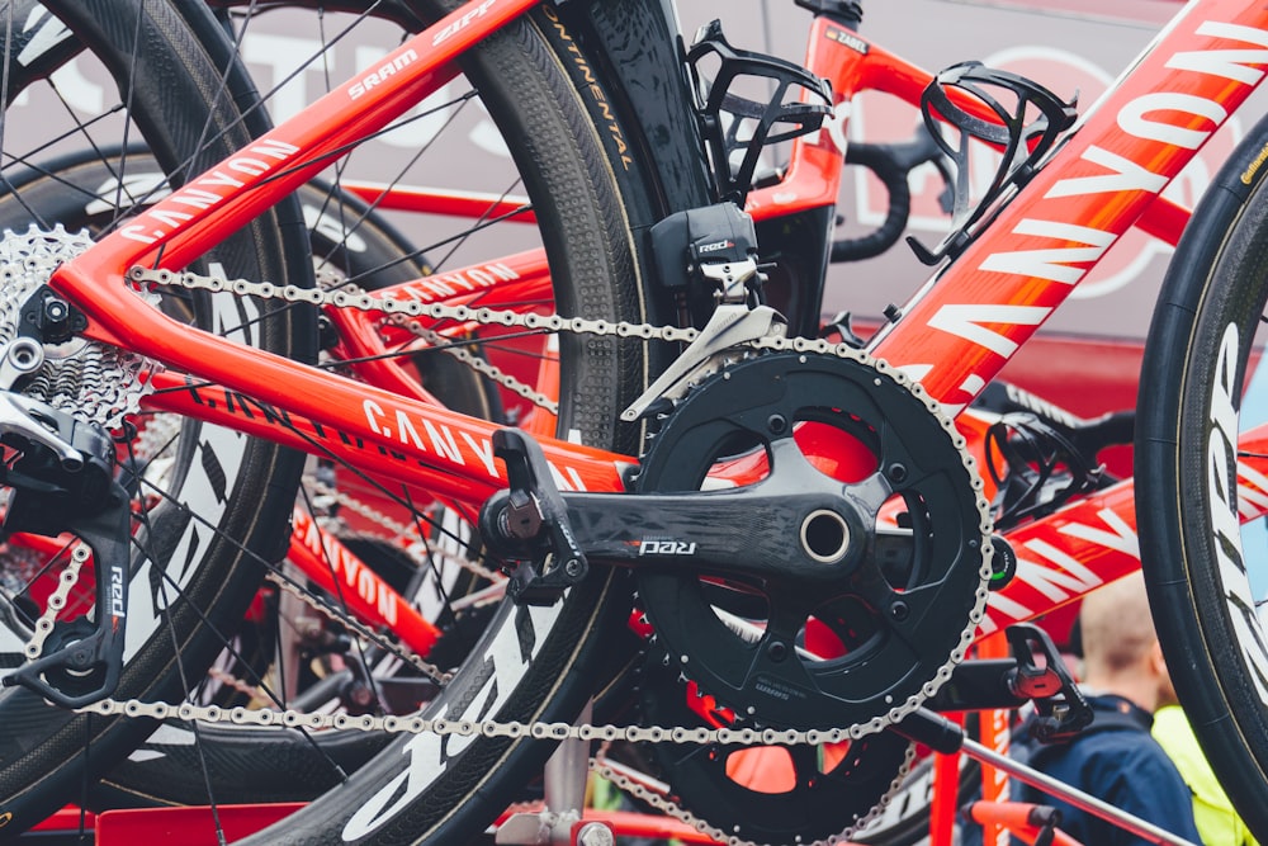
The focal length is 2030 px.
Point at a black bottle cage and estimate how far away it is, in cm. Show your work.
Position in the image: (994, 133)
Edge pixels: (936, 263), (1012, 75)
Span in the image = sqrt((1012 - 936)^2 + (263 - 75)^2) = 203 px
Physical span ≈ 12.7 cm
Depth = focal length * physical span / span in the image = 2030 * 12.7 / 203 = 127.0 cm
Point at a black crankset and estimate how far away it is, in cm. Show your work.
Position in the image: (781, 539)
Edge pixels: (492, 501), (987, 570)
Span in the image = sqrt((987 - 492)^2 + (570 - 501)^2) = 500 px
Physical span ≈ 28.1 cm
Depth = focal length * physical span / span in the image = 2030 * 28.1 / 500 = 114.1 cm
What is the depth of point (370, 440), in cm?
113.0
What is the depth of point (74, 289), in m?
1.089
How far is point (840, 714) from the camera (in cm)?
112.7
